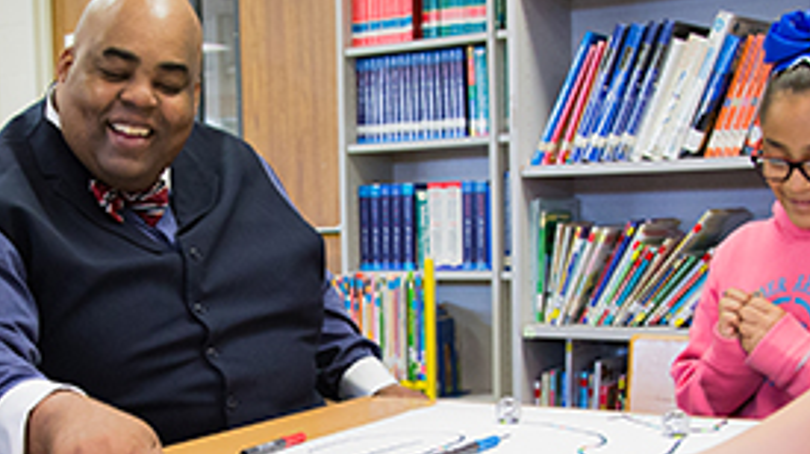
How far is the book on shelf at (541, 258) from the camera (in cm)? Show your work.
Opposite edges: (542, 198), (542, 322)
Physical size ≈ 31.0 cm
Size in pixels = 322 − 198 = 124 px
Focal length ≈ 1150 px
Depth = focal length × physical size ÷ size in pixels = 1150 × 31.0 ÷ 124 = 287.5 cm
